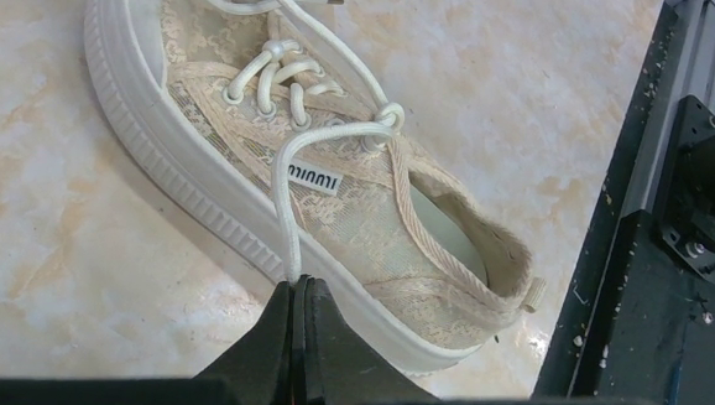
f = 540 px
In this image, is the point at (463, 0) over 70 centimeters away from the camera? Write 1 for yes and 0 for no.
0
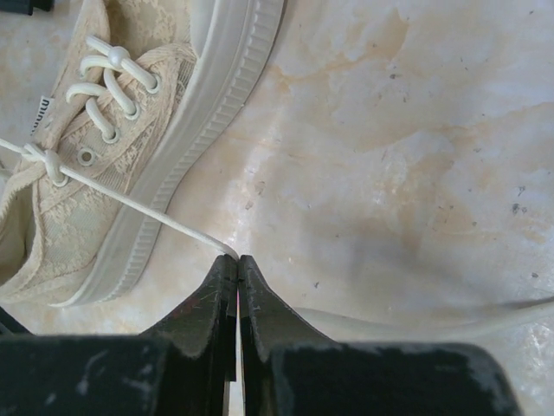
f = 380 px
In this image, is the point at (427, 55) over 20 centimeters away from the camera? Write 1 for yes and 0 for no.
0
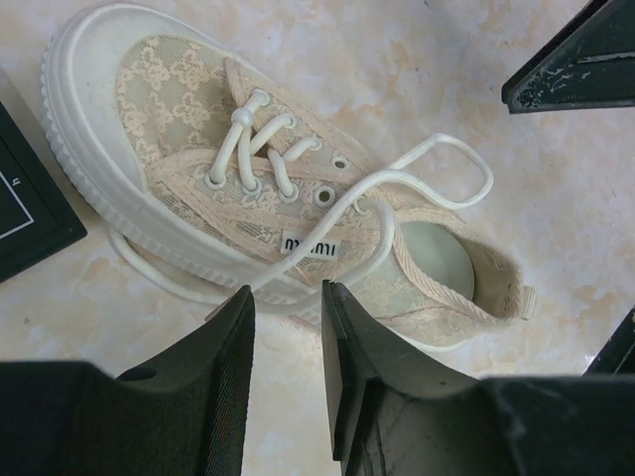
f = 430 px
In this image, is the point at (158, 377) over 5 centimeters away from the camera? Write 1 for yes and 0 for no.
1
